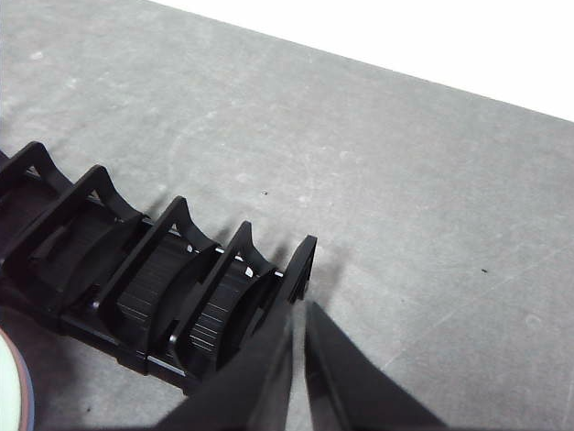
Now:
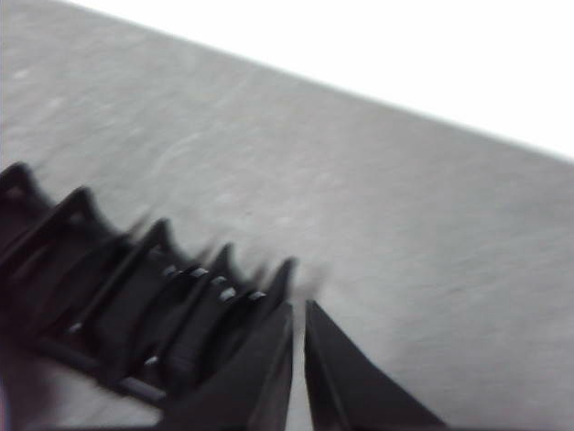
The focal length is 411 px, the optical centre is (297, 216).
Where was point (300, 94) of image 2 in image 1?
[319, 70]
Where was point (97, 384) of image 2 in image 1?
[118, 363]
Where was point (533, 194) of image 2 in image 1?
[565, 170]
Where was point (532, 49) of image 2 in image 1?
[564, 16]
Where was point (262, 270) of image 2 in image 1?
[281, 249]
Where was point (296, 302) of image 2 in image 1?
[317, 282]
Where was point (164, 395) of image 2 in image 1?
[184, 375]
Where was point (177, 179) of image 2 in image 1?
[194, 158]
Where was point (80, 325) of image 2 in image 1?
[99, 304]
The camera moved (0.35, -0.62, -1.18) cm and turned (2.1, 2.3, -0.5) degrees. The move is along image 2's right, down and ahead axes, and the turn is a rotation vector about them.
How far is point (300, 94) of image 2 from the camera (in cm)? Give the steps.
Match in image 1: (319, 70)
Lens distortion: small
Without the rotation = (319, 70) rotated by (-2.1, -2.3, 0.5) degrees = (304, 87)
Parallax in y = 87 - 94 = -7 px, too small to triangulate
Depth ≈ 60.1 cm
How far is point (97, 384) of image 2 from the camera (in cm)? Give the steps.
Match in image 1: (118, 363)
Lens distortion: small
Without the rotation = (118, 363) rotated by (-2.1, -2.3, 0.5) degrees = (94, 381)
Parallax in x = 94 - 97 = -3 px, too small to triangulate
Depth ≈ 31.2 cm
